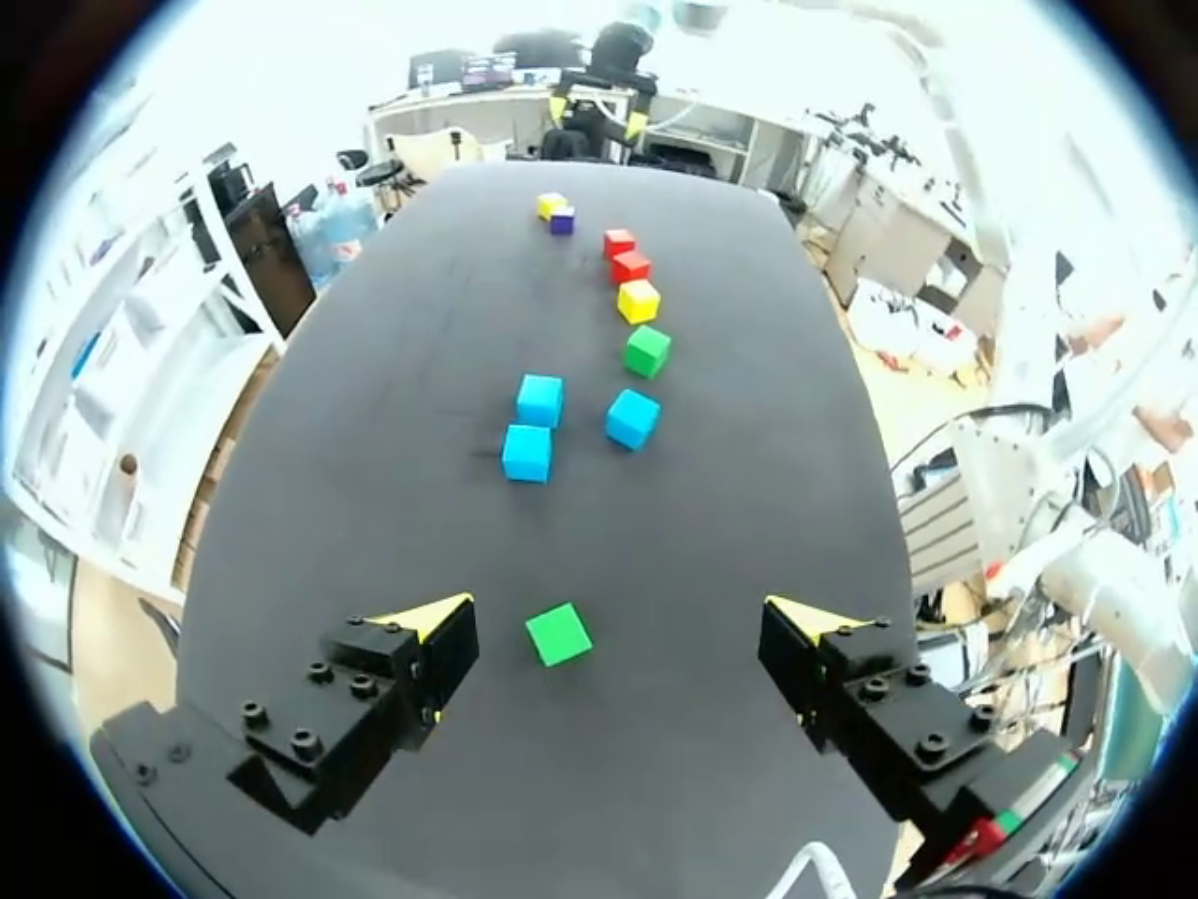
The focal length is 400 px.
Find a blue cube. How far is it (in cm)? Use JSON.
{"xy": [633, 412], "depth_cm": 29.8}
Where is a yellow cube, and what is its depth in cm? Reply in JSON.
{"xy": [639, 300], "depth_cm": 36.5}
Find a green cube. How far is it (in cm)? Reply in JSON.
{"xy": [558, 635], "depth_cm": 21.5}
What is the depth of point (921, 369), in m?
1.637
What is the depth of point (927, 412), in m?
1.476
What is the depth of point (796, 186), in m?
1.965
